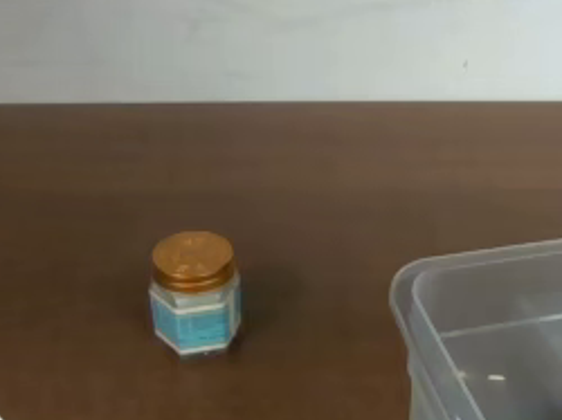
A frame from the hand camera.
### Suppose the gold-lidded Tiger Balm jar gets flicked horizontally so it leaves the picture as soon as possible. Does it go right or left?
left

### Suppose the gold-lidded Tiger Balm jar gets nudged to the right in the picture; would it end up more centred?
yes

